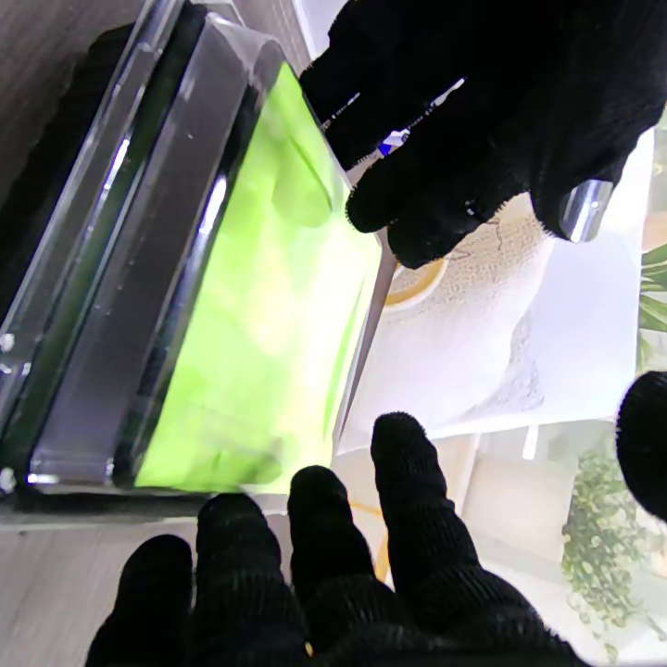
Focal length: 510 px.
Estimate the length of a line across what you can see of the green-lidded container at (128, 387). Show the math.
Physical span ≈ 14.8 cm
Edge pixels: (62, 524), (299, 88)
Span in the image = √((299 - 62)² + (524 - 88)²) = 496 px
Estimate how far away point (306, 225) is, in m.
0.190
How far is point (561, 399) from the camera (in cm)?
35.1
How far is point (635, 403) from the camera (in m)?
0.076
